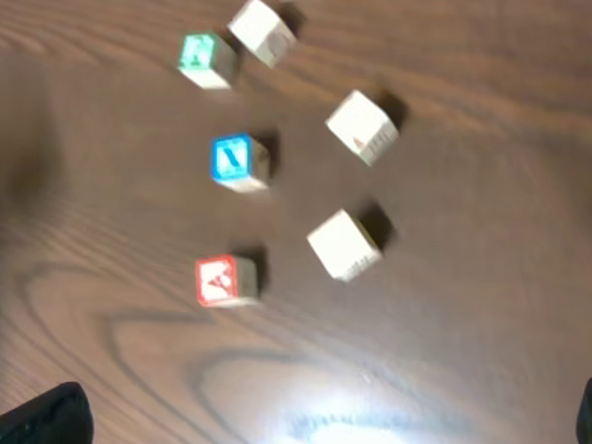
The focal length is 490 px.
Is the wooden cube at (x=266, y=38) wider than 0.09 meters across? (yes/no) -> No
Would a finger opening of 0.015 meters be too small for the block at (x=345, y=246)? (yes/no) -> Yes
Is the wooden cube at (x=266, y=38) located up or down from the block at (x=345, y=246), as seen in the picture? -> Up
